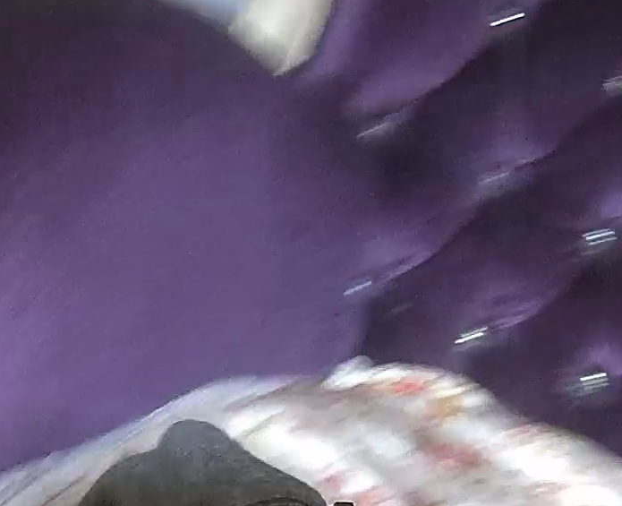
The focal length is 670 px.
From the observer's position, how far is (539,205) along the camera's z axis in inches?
18.08

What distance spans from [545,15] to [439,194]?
149 mm

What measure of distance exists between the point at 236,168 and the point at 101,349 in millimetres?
105

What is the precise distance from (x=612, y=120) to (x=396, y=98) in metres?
0.167

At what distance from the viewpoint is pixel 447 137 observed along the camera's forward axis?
432mm

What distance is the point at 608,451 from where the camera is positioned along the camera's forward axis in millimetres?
484

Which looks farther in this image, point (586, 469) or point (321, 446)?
point (586, 469)

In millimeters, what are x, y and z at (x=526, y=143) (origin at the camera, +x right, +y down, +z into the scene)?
(148, -79, 444)

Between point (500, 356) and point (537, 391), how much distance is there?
1.66 inches

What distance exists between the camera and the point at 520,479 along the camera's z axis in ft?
1.270

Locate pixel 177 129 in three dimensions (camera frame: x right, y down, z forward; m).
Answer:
(-0.053, -0.051, 0.264)

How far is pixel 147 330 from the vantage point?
0.845 feet

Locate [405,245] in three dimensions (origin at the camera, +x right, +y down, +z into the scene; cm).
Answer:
(6.4, -0.5, 44.7)

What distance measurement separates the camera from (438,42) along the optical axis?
41.1cm

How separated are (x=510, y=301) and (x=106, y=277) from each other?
32.9 cm

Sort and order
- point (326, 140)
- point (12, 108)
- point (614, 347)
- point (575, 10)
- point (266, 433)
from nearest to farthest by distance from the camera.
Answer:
point (12, 108) < point (266, 433) < point (326, 140) < point (575, 10) < point (614, 347)

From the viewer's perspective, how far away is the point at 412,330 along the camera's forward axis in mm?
466

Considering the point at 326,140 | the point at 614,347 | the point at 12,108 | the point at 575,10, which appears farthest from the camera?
the point at 614,347

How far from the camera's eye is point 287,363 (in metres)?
0.366

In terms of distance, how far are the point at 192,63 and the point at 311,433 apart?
6.96 inches

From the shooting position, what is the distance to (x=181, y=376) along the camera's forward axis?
282 millimetres

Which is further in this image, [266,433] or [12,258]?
[266,433]

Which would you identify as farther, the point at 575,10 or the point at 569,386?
the point at 569,386
